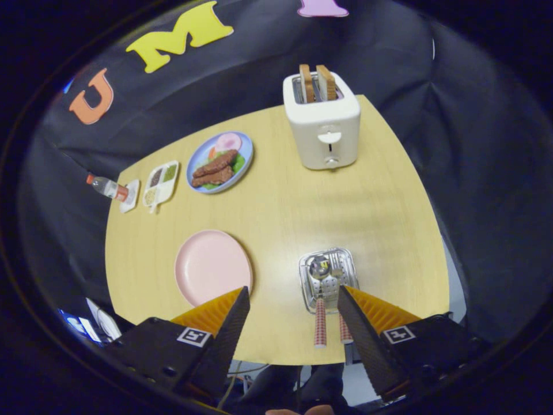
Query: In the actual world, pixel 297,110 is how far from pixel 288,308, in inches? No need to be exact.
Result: Best guess: 16 in.
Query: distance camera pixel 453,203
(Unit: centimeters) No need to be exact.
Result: That's 55 cm.
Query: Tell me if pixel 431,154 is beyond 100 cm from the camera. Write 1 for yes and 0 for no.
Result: 0
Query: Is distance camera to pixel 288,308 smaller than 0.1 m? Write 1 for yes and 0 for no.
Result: 0
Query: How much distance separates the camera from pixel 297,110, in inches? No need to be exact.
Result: Maybe 10 in.
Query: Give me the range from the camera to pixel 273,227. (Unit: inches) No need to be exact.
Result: Depth: 15 in.
